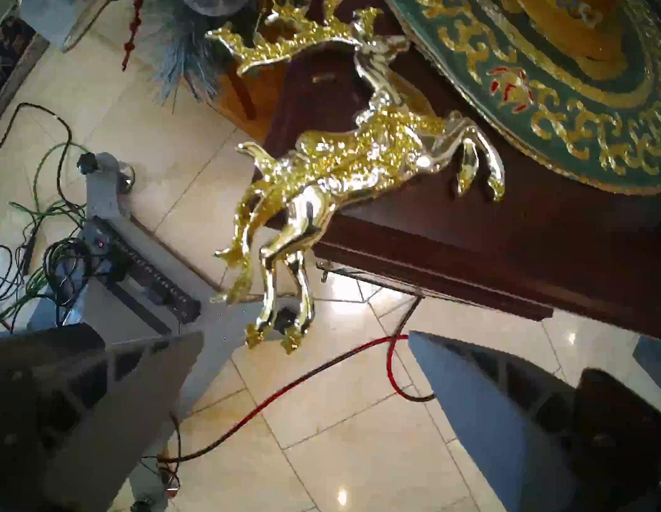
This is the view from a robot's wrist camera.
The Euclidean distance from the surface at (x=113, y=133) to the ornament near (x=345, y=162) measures 1.056 metres.
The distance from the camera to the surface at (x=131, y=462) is 0.063 metres.
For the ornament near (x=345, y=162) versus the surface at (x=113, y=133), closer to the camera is the ornament near (x=345, y=162).
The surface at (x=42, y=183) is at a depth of 0.828 metres.
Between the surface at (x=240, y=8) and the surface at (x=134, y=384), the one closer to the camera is the surface at (x=134, y=384).
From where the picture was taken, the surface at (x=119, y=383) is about 0.063 metres away.
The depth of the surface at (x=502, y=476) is 0.064 metres.
